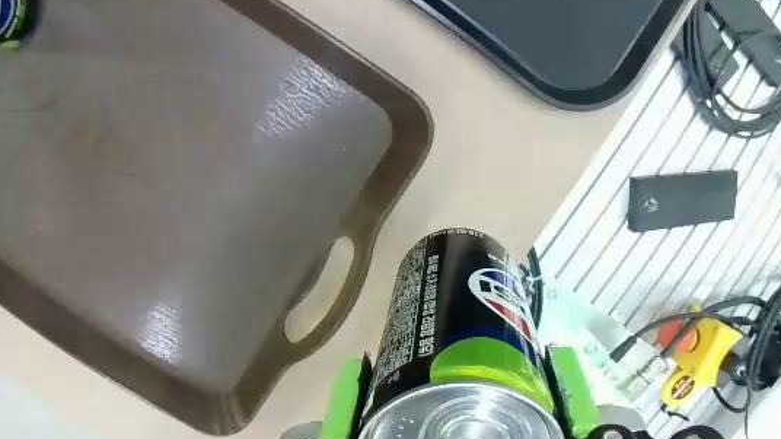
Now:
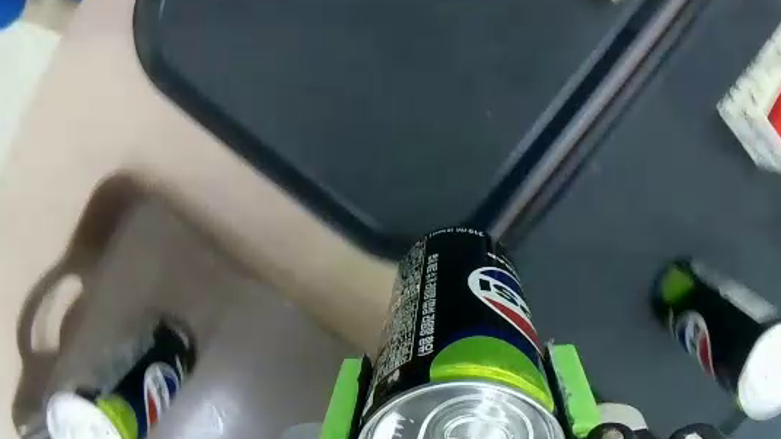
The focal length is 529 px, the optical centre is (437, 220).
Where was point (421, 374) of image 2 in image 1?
on the gripper
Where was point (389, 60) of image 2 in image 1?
out of view
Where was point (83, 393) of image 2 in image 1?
out of view
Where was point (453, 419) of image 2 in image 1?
moved
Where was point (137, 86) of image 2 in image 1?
out of view
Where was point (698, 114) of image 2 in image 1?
out of view
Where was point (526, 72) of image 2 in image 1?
out of view
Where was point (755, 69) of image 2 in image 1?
out of view
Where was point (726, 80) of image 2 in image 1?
out of view
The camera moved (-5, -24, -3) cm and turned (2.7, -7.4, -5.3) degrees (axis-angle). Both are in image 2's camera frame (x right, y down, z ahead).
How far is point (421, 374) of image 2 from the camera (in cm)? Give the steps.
Same point in image 1: it moves with the camera, so can't triangulate
Depth ≈ 11.3 cm
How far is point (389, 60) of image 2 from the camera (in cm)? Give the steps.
Same point in image 1: out of view, so can't triangulate
Depth ≈ 29.4 cm
